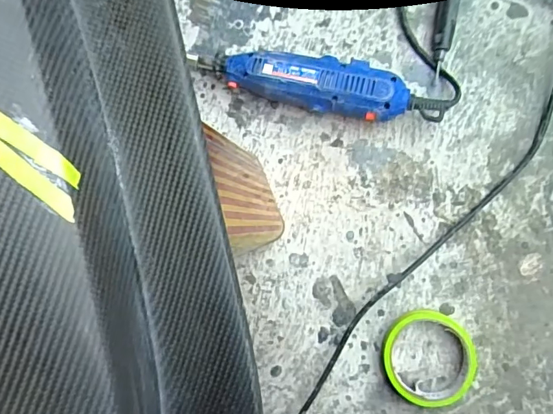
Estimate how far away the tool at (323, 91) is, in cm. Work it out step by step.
Edges: (189, 61), (457, 103)
Physical span parallel to the image plane ≈ 28.4 cm
Apparent span = sqrt((457 - 189)^2 + (103 - 61)^2) = 271 px
Focal length ≈ 470 px
Depth = focal length * physical span / apparent span = 470 * 28.4 / 271 = 49.3 cm
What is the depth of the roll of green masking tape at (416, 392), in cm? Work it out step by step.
Edges: (429, 309), (429, 408)
Physical span parallel to the image plane ≈ 10.0 cm
Apparent span = 408 - 309 = 99 px
Depth = focal length * physical span / apparent span = 470 * 10.0 / 99 = 47.5 cm
